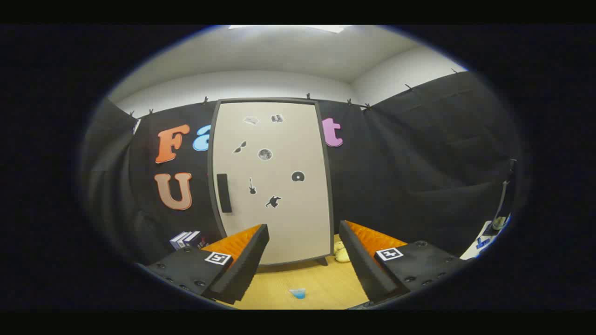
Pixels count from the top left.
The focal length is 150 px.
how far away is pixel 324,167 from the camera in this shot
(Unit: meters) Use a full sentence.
The estimated depth of pixel 324,167 from the camera is 0.520 m.

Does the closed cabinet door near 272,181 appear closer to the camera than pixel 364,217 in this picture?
yes

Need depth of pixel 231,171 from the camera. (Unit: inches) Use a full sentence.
In camera coordinates, pixel 231,171 has a depth of 16.5 in.

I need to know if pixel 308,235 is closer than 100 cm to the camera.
yes

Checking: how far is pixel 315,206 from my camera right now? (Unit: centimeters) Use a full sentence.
Pixel 315,206 has a depth from the camera of 50.9 cm.

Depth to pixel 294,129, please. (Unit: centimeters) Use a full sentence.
Pixel 294,129 lies at roughly 49.7 cm from the camera.

